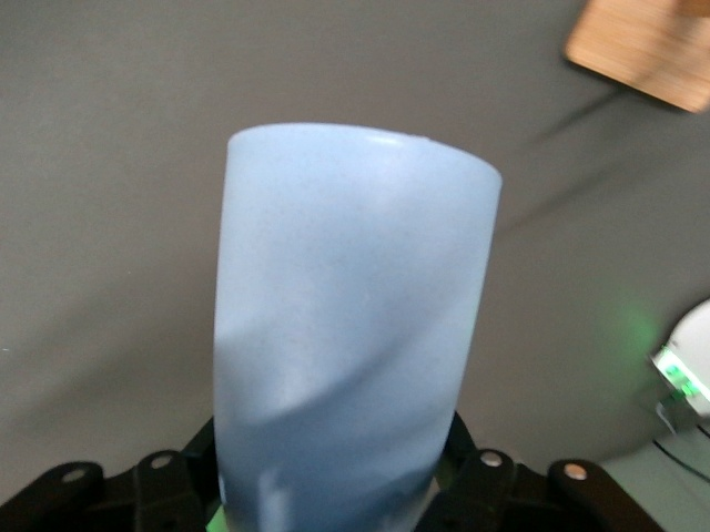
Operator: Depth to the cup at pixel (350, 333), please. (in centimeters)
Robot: 8.5
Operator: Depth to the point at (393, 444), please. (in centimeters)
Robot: 9.5
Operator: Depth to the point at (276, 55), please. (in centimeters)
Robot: 39.8
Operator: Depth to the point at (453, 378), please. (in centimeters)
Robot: 10.3
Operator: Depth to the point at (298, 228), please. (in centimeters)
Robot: 8.1
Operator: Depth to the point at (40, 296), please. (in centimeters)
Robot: 52.4
